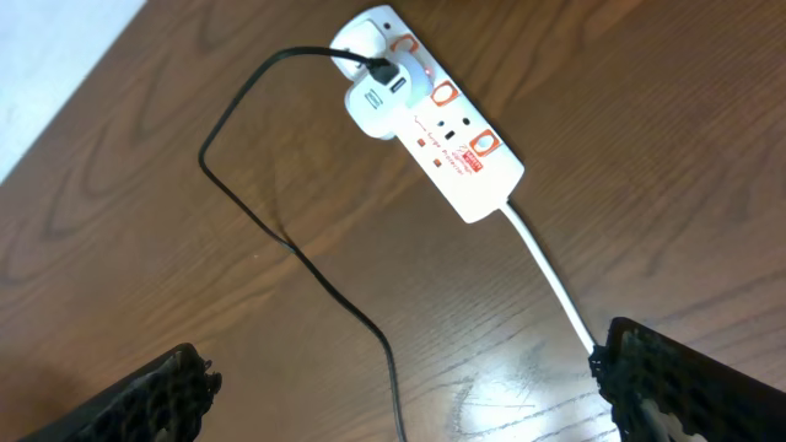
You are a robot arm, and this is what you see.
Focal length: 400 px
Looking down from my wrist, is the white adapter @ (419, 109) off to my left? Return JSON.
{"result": false}

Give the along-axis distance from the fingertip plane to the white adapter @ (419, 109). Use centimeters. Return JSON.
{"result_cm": 26.9}

